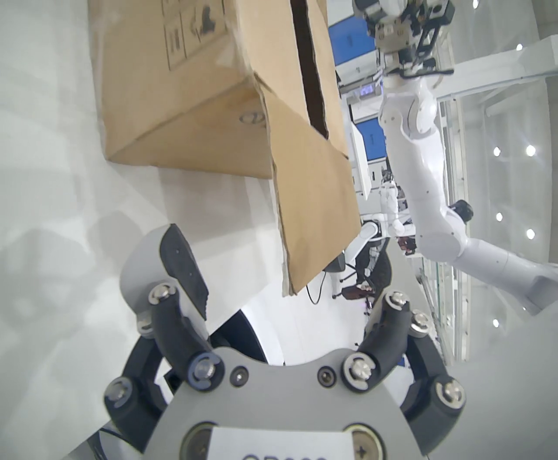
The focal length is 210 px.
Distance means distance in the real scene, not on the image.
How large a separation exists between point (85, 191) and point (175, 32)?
5.56 inches

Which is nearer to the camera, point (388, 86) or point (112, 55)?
point (112, 55)

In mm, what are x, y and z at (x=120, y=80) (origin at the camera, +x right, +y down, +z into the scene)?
(-129, -118, 153)

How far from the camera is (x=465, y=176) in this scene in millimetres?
7734

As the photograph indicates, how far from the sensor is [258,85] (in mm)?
111

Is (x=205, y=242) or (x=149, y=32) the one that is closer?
(x=149, y=32)

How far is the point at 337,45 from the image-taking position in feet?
12.449

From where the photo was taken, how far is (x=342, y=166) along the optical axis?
30.8 centimetres

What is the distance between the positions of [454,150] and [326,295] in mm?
8672

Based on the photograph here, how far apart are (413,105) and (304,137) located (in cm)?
35.8

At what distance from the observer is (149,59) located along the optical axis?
13.4cm

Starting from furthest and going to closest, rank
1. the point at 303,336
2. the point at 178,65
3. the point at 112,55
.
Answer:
the point at 303,336 → the point at 112,55 → the point at 178,65

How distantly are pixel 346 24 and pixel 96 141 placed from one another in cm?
469.2

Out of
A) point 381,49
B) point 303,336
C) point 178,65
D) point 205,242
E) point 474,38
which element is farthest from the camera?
point 474,38

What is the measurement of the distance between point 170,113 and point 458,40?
1019.8 cm

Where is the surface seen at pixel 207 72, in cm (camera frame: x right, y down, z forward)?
(-4.4, -8.9, 11.4)

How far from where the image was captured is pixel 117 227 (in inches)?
7.35

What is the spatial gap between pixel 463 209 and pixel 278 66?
218.4 centimetres

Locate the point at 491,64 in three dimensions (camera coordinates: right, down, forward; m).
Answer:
(5.895, -4.727, 5.125)

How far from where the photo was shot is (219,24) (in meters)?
0.105

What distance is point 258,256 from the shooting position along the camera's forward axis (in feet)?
1.278

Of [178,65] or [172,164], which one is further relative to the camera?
[172,164]

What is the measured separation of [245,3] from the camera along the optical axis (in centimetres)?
10.8
